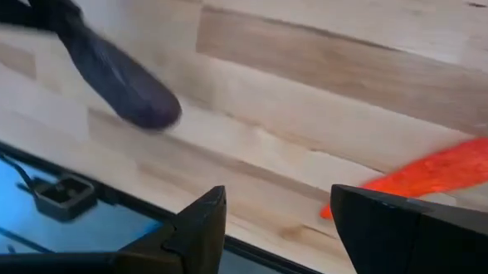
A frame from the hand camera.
Quick one: lateral offset from the jaws to the red pepper? Answer in meters. Just the number. Positive means right.
+0.125
From the fingertips, how far forward (along the gripper axis) is the red pepper? Answer in meters. Just the number.
0.088
